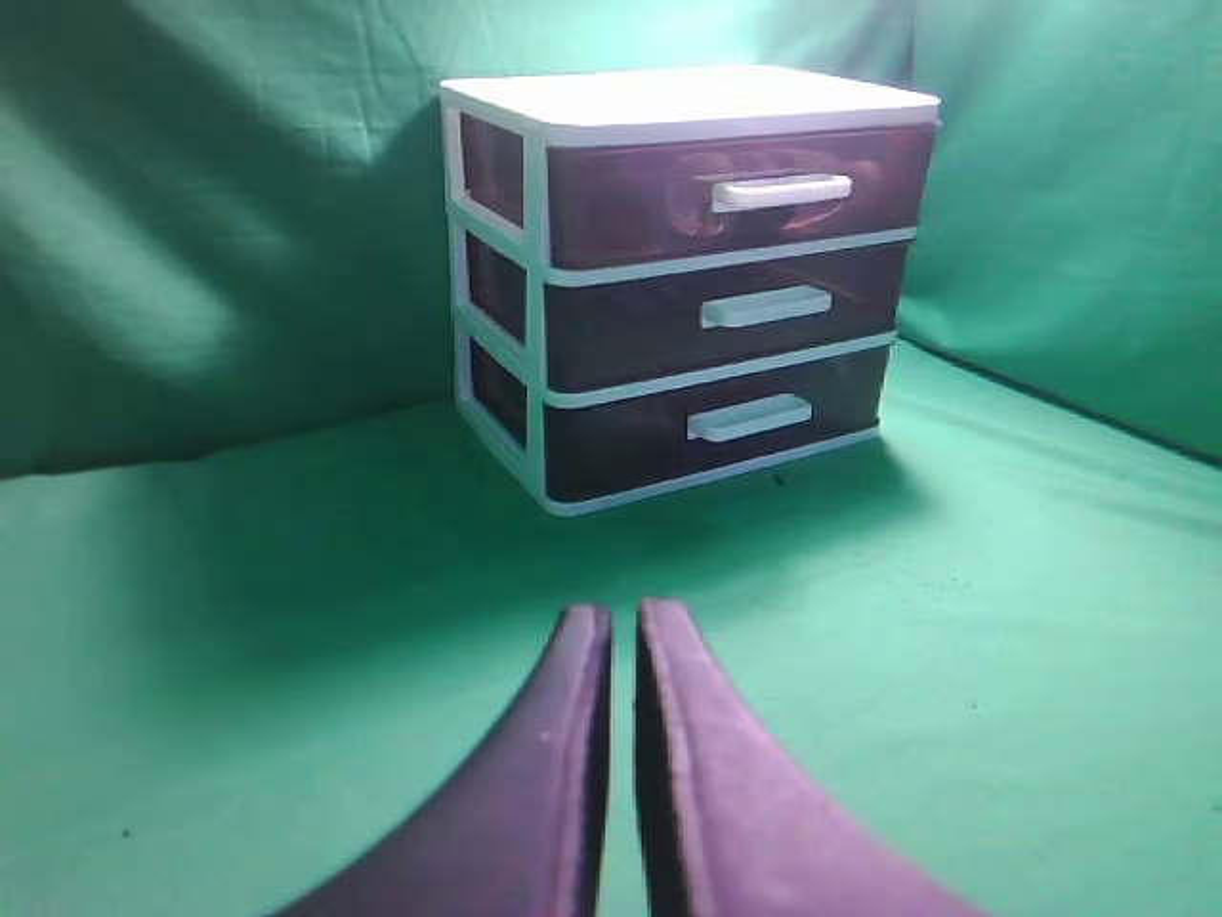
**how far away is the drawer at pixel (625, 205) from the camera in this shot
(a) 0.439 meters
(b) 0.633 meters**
(b)

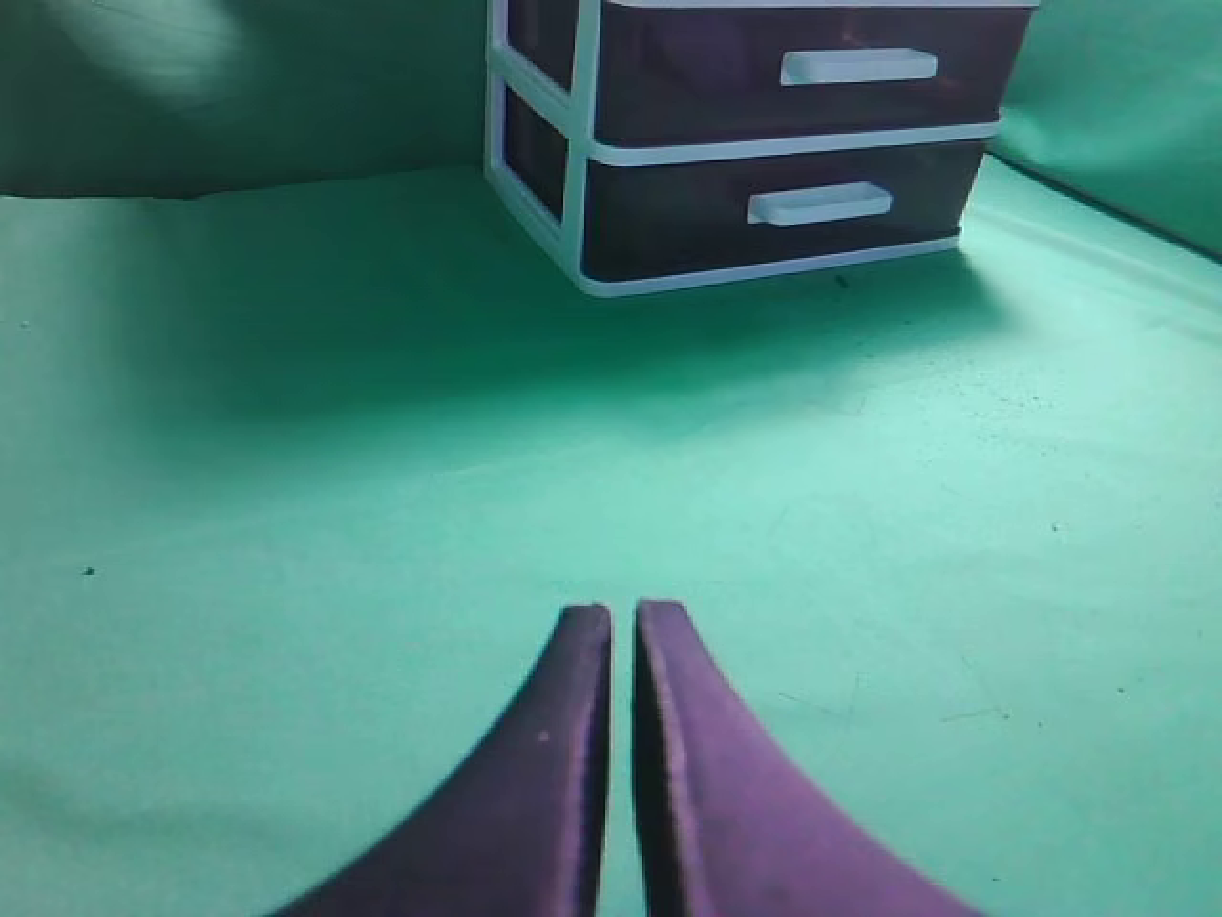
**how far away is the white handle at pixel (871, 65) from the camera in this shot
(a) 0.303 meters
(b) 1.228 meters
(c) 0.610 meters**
(c)

